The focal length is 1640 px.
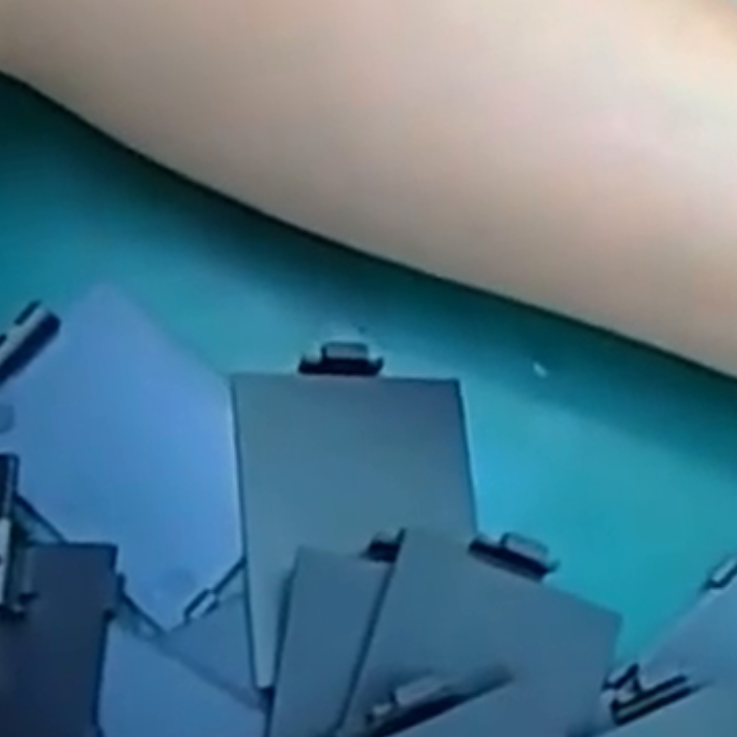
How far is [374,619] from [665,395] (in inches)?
2.94

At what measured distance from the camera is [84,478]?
33.0 centimetres

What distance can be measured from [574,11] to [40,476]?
13.9cm

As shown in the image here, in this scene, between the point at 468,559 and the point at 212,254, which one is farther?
the point at 212,254

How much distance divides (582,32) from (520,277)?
0.167ft

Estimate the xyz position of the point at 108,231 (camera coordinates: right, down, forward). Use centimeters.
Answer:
(-5.2, -2.7, 33.3)

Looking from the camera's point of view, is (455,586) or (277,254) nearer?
(455,586)

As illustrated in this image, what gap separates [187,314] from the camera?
0.333 metres

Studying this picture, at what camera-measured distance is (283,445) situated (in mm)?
306

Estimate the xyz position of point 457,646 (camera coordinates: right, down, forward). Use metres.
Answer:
(0.016, 0.050, 0.290)

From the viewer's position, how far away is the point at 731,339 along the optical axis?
29.6cm

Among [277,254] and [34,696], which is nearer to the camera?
[34,696]

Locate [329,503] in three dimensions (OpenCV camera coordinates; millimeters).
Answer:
(-7, 25, 301)

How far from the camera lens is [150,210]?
1.088ft

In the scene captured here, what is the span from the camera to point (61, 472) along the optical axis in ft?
1.083

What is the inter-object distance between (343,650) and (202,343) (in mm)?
77

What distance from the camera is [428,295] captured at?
32.2 centimetres

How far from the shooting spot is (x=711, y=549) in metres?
0.314

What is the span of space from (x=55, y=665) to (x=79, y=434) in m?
0.057

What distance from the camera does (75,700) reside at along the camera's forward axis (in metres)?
0.287
